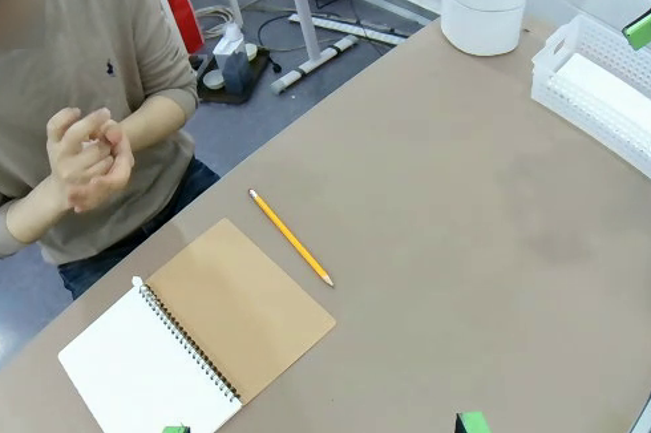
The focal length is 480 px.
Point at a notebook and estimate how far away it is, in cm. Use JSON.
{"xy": [195, 340], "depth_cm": 54.5}
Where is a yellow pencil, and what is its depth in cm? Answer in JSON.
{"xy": [261, 202], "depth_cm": 61.5}
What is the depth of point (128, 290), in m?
0.593
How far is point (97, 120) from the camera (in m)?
0.466
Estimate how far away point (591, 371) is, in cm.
44.4
